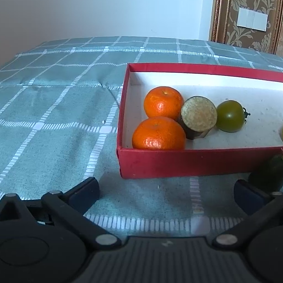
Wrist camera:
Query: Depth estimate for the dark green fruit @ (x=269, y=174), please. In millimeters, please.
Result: 134
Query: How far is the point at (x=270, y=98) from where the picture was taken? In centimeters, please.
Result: 28.0
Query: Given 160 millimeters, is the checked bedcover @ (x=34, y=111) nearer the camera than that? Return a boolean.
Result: False
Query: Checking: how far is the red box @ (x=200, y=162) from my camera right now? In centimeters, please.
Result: 15.3
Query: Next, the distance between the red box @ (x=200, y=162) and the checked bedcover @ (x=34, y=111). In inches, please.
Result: 8.8
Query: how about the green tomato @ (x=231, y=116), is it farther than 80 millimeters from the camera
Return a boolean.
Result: True
